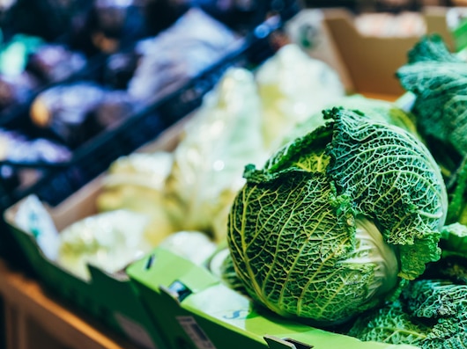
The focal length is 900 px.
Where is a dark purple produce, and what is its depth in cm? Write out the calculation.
Pixel: (69, 111)
Edges: (31, 118), (103, 99)
Span in the image = sqrt((103 - 31)^2 + (118 - 99)^2) = 74 px
Actual span: about 12.2 cm
Distance from the camera = focal length * actual span / span in the image = 900 * 12.2 / 74 = 148.4 cm
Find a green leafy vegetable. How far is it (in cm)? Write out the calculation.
Pixel: (337, 219)
Edges: (246, 287), (427, 152)
Span in the image = sqrt((427 - 246)^2 + (287 - 152)^2) = 226 px
Actual span: about 22.8 cm
Distance from the camera = focal length * actual span / span in the image = 900 * 22.8 / 226 = 90.8 cm
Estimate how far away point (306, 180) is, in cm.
90.6
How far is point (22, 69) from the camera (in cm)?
163.4
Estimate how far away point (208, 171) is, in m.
1.229
